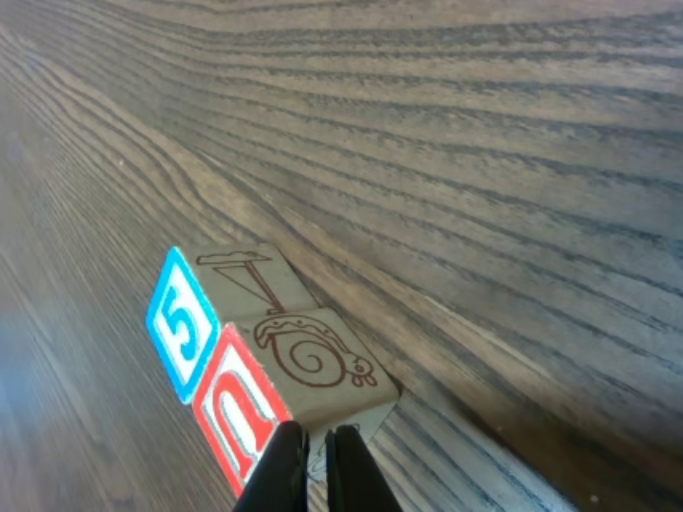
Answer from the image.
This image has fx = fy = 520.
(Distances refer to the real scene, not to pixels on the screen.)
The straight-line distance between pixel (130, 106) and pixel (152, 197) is 4cm.
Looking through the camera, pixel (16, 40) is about 36cm away.
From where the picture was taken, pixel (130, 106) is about 22cm away.
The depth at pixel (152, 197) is 21cm.
